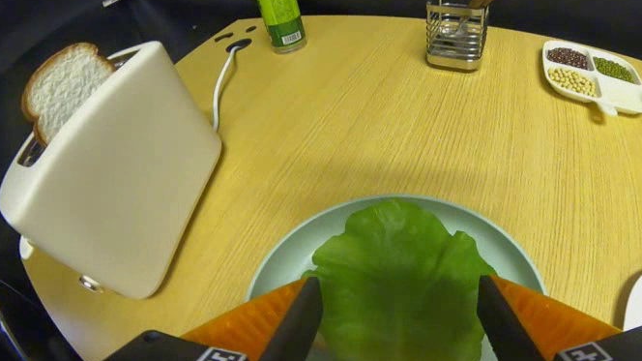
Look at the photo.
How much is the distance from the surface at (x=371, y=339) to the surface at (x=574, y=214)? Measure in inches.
8.4
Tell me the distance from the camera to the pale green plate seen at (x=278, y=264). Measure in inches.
8.7
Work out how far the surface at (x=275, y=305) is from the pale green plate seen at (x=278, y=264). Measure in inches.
3.6
